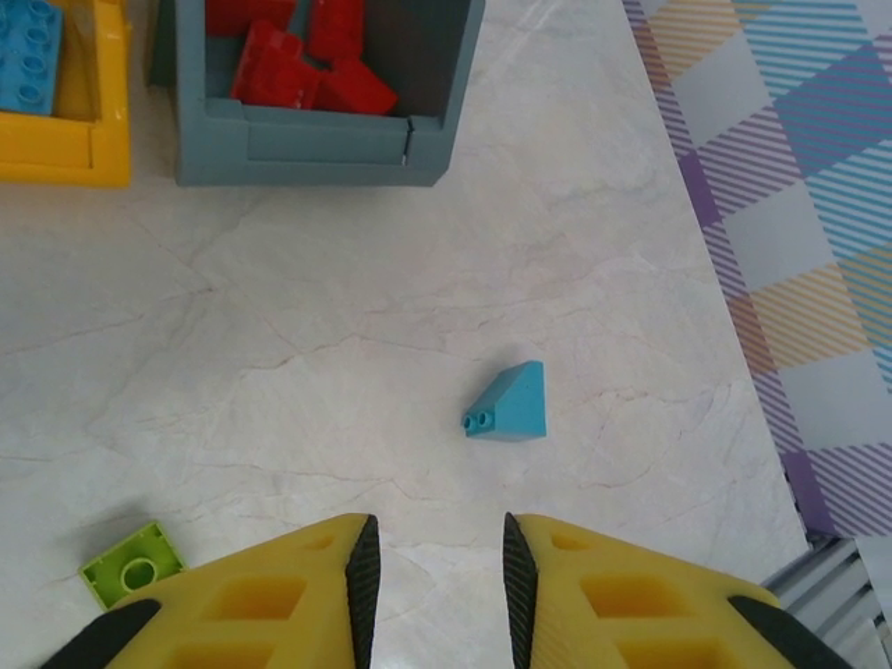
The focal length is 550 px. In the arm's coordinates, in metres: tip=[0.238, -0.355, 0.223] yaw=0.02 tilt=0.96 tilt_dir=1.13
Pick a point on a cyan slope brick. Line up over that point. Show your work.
Cyan slope brick: pixel (509, 406)
Spot straight below the gripper: (206, 547)
Gap right in the image ≈ 0.153 m
Gap up in the image ≈ 0.079 m
Image right, in the arm's axes = (cos(yaw), sin(yaw)) = (cos(0.02), sin(0.02)) = (1.000, 0.020)
Image up, in the arm's axes = (-sin(yaw), cos(yaw)) = (-0.020, 1.000)
Move = gap right × image right + gap up × image up = 0.153 × (1.000, 0.020) + 0.079 × (-0.020, 1.000) = (0.151, 0.082) m
Goal = tip + move = (0.238, -0.355) + (0.151, 0.082) = (0.389, -0.273) m
Length of the move = √(0.151² + 0.082²) = 0.172 m
Lined up before moving (within 0.02 m)? 0.172 ≥ 0.02, so no
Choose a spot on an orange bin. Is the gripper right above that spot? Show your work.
Orange bin: pixel (56, 167)
Spot straight below the gripper: (206, 547)
Gap right in the image ≈ -0.091 m
Gap up in the image ≈ 0.153 m
Image right, in the arm's axes = (cos(yaw), sin(yaw)) = (cos(0.02), sin(0.02)) = (1.000, 0.020)
Image up, in the arm's axes = (-sin(yaw), cos(yaw)) = (-0.020, 1.000)
Move = gap right × image right + gap up × image up = -0.091 × (1.000, 0.020) + 0.153 × (-0.020, 1.000) = (-0.094, 0.151) m
Goal = tip + move = (0.238, -0.355) + (-0.094, 0.151) = (0.144, -0.204) m
Length of the move = √((-0.094)² + 0.151²) = 0.178 m
Lined up (within 0.02 m)? 0.178 ≥ 0.02, so no
